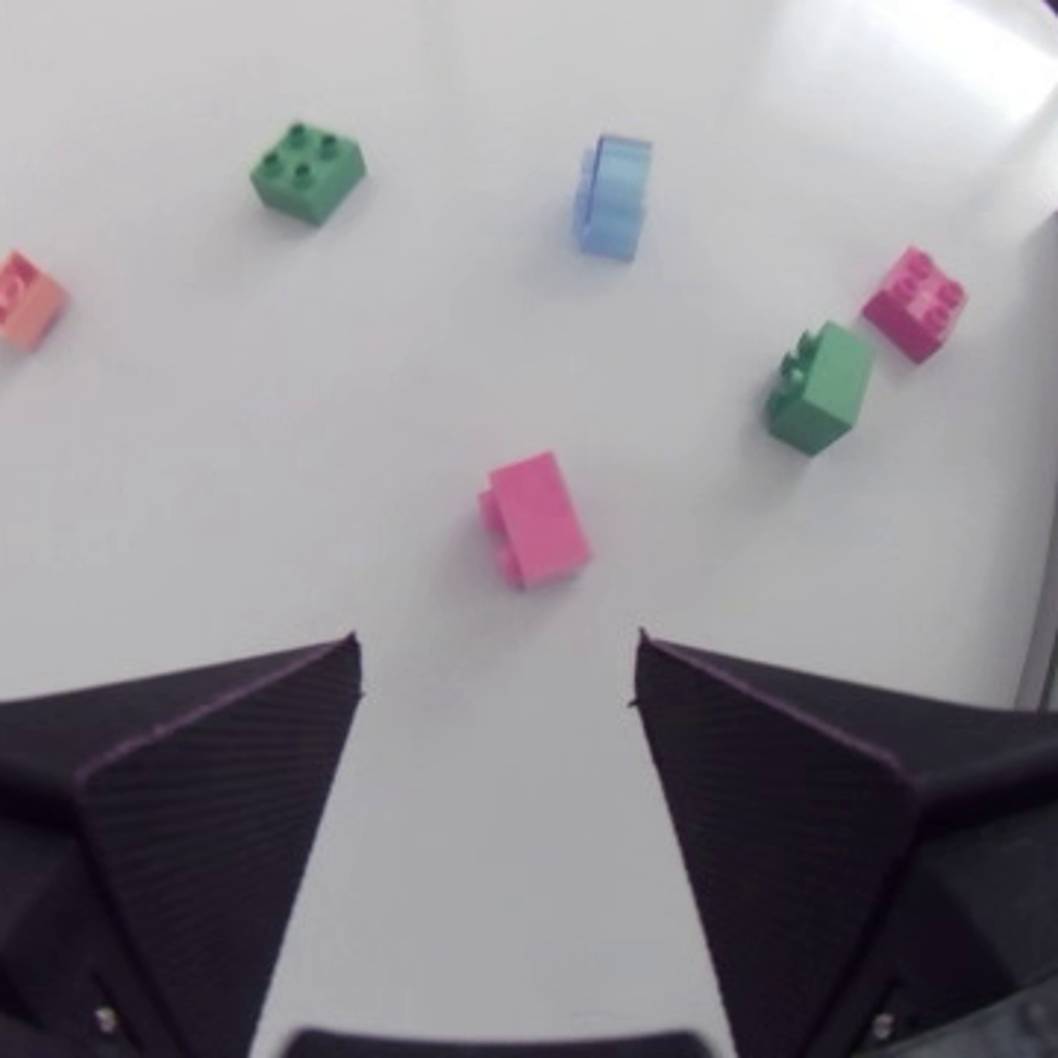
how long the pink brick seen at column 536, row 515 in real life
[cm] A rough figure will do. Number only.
3
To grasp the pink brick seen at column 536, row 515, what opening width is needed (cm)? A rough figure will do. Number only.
2
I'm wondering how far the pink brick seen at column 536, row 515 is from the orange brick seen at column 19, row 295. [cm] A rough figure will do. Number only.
23
